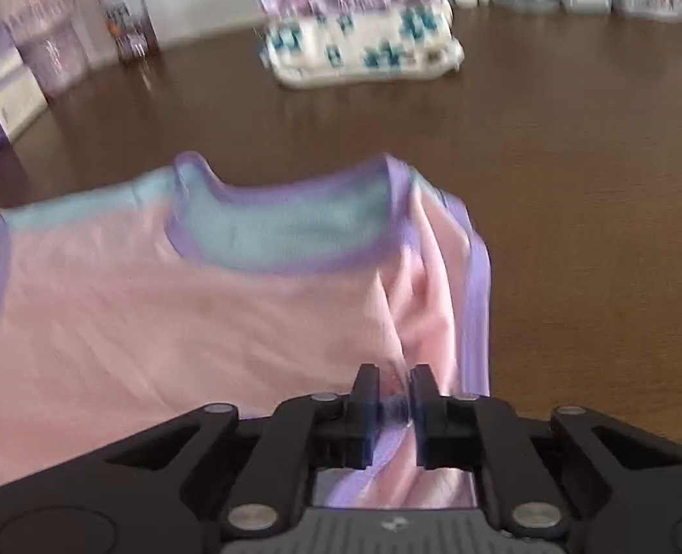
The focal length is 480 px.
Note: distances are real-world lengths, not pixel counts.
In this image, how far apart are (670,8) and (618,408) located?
20.81 inches

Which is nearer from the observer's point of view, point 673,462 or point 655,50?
point 673,462

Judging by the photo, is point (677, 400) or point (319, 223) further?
point (319, 223)

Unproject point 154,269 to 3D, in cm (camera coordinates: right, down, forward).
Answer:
(-10.5, -0.3, 25.7)

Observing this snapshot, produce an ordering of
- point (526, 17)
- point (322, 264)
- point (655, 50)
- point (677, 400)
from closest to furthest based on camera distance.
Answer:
point (677, 400)
point (322, 264)
point (655, 50)
point (526, 17)

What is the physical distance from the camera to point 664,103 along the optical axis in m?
0.29

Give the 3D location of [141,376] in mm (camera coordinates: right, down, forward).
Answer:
(-93, 46, 208)

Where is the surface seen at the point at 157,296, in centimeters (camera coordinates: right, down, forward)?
(-9.7, 1.0, 24.2)

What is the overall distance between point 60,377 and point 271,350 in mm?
120

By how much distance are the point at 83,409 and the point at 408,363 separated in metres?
0.15

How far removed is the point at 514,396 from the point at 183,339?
14.8 cm

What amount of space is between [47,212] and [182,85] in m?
0.21

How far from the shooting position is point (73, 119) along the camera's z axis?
49.2 cm

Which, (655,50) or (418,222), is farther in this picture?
(655,50)

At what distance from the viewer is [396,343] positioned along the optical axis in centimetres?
17.9

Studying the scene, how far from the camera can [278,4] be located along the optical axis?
36.9cm

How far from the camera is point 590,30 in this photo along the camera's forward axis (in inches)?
15.93

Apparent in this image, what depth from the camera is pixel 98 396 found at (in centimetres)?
20.5

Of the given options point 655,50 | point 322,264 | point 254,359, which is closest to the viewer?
point 254,359

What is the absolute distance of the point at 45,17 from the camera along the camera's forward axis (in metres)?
0.52

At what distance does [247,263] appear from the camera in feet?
0.80

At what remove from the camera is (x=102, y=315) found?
0.24m

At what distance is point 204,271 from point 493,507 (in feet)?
0.70
